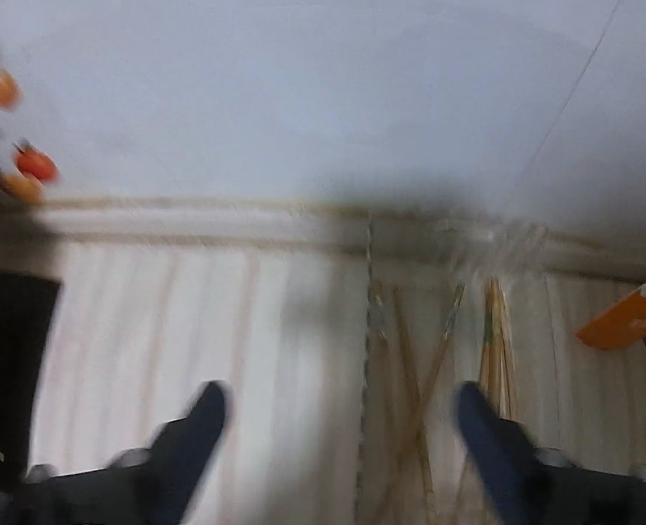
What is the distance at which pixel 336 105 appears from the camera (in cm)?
23.3

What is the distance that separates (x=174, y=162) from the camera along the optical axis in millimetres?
295

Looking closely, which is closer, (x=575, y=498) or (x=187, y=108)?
(x=575, y=498)

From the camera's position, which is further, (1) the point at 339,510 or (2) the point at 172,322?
(2) the point at 172,322

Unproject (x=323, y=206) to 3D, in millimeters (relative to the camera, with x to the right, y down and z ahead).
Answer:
(0, -51, 325)

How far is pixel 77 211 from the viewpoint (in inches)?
13.67

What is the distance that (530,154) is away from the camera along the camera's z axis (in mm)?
240

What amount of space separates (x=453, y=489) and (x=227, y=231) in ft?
1.039

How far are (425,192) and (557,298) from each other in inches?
7.49

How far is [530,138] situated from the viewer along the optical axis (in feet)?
0.743

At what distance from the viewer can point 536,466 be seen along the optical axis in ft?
0.224

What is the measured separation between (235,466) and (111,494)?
222 millimetres

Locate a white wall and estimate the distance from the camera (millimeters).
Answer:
(307, 37), 187 millimeters

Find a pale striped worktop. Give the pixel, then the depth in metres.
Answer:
(160, 313), 0.312 metres

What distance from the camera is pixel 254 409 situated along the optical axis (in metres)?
0.274

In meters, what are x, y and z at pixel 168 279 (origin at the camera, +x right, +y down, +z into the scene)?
(-0.151, 0.015, 0.328)

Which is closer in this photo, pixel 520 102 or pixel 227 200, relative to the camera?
pixel 520 102

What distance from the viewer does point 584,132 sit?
0.206m

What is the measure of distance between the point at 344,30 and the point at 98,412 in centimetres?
36.2
